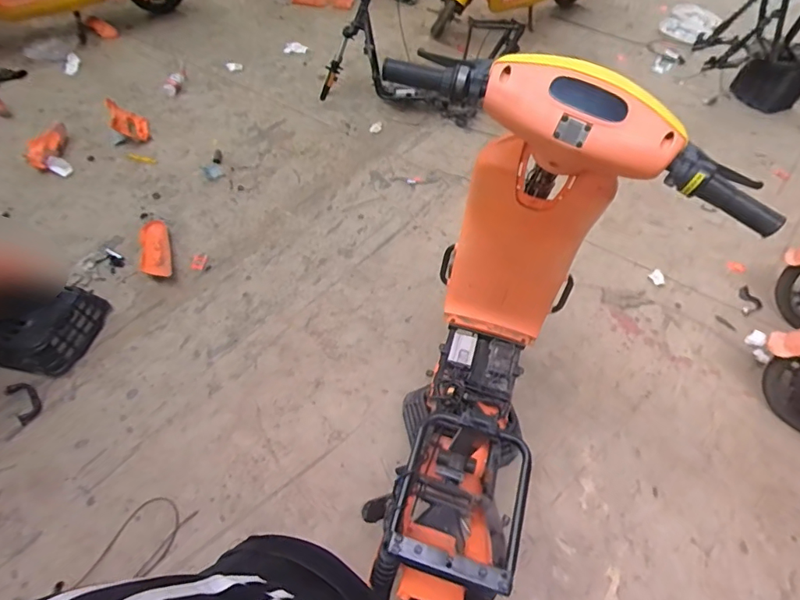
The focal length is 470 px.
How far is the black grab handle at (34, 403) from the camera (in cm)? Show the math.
Opposite edges: (9, 385), (29, 423)
Actual span ≈ 12.2 cm
Span in the image = sqrt((29 - 9)^2 + (423 - 385)^2) = 43 px
Depth = focal length * actual span / span in the image = 470 * 12.2 / 43 = 133.3 cm
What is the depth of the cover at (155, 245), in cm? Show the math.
Opposite edges: (156, 219), (156, 277)
Actual span ≈ 19.6 cm
Span in the image = 277 - 219 = 58 px
Depth = focal length * actual span / span in the image = 470 * 19.6 / 58 = 158.8 cm
